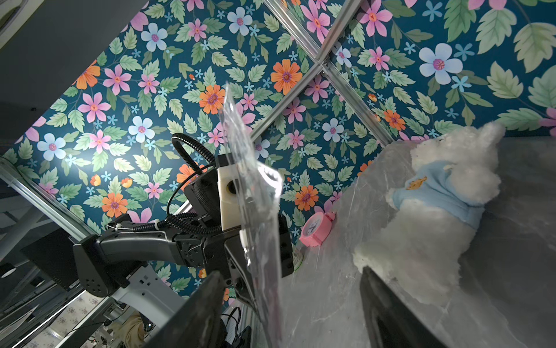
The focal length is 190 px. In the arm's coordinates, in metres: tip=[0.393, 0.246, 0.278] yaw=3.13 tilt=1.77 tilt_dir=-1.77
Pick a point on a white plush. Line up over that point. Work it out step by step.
White plush: at (436, 217)
Going straight down, the gripper lands: below the image
Offset right in the image ≈ 0.125 m
Offset up in the image ≈ 0.177 m
Image right, in the arm's axes = (cos(yaw), sin(yaw)) = (cos(3.13), sin(3.13)) = (-1.000, 0.012)
Image up, in the arm's axes = (-sin(yaw), cos(yaw)) = (-0.012, -1.000)
Move = offset right × image right + offset up × image up = 0.125 × (-1.000, 0.012) + 0.177 × (-0.012, -1.000) = (-0.127, -0.175) m
New position = tip + move = (0.393, 0.246) + (-0.127, -0.175) = (0.266, 0.071) m
Distance to move = √((-0.127)² + (-0.175)²) = 0.216 m
Lined up before the move (within 0.02 m)? 0.216 ≥ 0.02, so no
